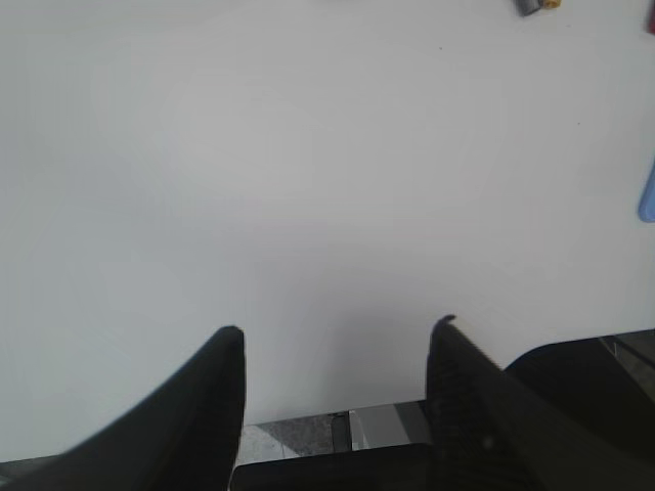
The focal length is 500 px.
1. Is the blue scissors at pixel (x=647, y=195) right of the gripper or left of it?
right
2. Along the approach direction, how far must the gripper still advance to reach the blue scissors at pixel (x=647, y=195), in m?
0.213 meters
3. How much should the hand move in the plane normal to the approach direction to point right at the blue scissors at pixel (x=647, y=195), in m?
0.202 meters to the right / 0.024 meters down
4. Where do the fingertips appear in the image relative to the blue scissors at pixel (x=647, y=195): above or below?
below
